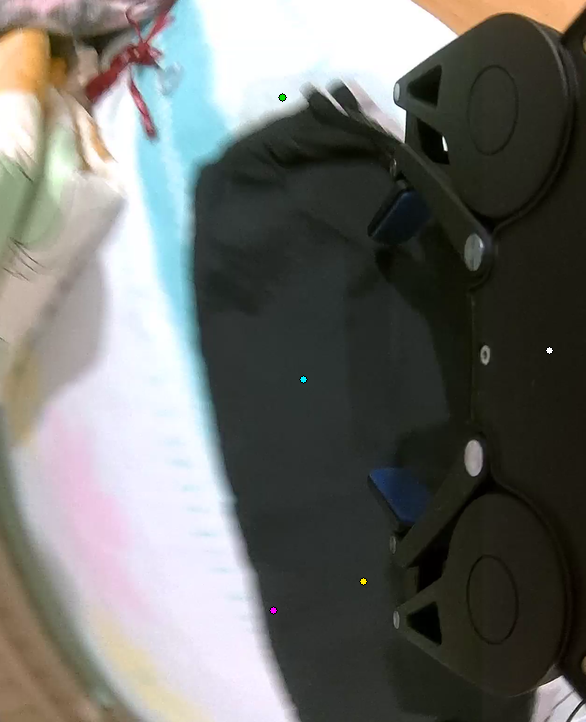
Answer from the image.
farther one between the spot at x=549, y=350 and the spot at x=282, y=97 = The spot at x=282, y=97.
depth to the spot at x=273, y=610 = 8.0 inches.
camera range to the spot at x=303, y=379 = 7.2 inches.
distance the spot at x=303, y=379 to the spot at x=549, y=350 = 5.7 inches.
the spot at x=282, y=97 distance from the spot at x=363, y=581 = 11.8 inches.
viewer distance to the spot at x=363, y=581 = 6.6 inches.
